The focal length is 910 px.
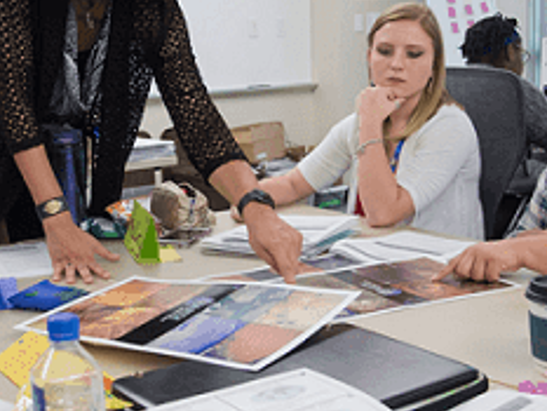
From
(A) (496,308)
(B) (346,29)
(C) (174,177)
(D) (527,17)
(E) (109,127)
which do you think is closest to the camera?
(A) (496,308)

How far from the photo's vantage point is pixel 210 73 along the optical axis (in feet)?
17.8

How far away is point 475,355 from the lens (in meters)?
1.22

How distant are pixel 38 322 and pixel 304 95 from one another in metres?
4.63

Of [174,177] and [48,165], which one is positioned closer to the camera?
[48,165]

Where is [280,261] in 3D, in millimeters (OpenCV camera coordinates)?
(12, 99, 1619)

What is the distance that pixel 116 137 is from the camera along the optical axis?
2.04 meters

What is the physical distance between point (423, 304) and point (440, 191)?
33.7 inches

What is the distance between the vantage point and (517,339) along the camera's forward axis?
1281mm

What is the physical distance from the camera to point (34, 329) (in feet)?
4.40

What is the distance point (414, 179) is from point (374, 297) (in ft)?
2.73

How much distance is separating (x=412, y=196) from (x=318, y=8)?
150 inches

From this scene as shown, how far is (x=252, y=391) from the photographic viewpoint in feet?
3.24

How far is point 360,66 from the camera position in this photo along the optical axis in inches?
234

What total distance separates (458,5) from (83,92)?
4.69 meters

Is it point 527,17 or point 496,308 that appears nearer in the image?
point 496,308

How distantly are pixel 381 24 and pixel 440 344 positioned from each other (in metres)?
1.41

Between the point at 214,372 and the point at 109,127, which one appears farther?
the point at 109,127

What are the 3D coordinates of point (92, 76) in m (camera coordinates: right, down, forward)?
(-0.40, -0.28, 1.98)

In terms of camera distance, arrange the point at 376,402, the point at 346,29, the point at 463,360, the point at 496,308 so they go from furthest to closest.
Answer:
the point at 346,29
the point at 496,308
the point at 463,360
the point at 376,402

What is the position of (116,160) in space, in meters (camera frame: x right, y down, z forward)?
(-0.36, -0.10, 2.08)

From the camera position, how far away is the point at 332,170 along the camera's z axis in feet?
8.15

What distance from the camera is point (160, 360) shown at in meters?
1.20
